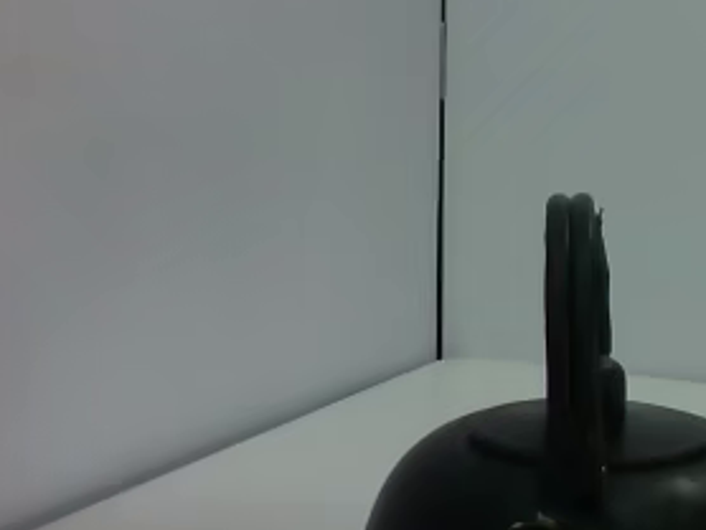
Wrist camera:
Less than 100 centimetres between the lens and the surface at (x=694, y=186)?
Yes.
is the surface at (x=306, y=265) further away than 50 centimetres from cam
Yes.
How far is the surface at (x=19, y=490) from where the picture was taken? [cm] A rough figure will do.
About 65 centimetres.
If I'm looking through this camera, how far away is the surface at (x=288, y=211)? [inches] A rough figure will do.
Its depth is about 31 inches.
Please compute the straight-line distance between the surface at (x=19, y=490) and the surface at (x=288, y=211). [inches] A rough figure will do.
Close to 9 inches.
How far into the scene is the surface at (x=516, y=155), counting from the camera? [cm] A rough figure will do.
The surface at (x=516, y=155) sits about 92 centimetres away.
